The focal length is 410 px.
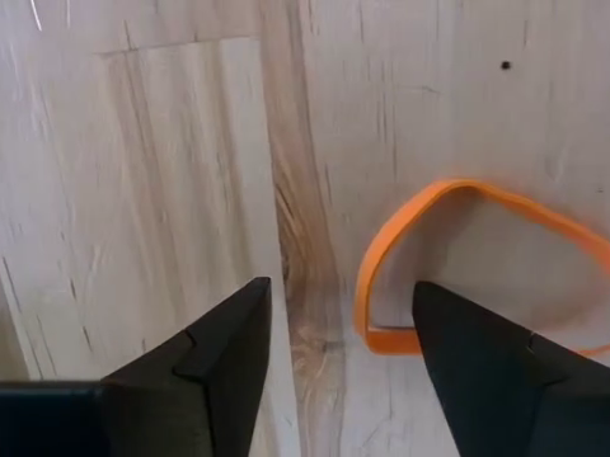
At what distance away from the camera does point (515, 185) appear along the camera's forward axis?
96 millimetres

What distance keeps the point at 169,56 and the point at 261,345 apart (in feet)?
0.235

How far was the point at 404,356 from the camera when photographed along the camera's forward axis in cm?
11.1

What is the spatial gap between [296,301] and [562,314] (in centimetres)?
6.7

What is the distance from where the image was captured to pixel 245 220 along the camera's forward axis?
0.107 meters

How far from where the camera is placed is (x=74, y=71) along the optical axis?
0.104m

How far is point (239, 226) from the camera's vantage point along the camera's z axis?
0.354 ft

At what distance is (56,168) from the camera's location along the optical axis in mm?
111

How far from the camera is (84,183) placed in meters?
0.111

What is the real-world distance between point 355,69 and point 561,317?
0.080 meters

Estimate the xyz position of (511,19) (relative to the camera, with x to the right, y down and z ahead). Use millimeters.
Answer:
(44, -45, 88)

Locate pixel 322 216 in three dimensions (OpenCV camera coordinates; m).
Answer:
(0.004, -0.003, 0.104)

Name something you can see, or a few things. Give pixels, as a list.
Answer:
- orange band (494, 274)

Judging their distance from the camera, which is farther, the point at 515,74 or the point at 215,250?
the point at 215,250

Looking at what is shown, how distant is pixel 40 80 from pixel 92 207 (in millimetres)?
35

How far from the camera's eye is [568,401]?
0.172 feet
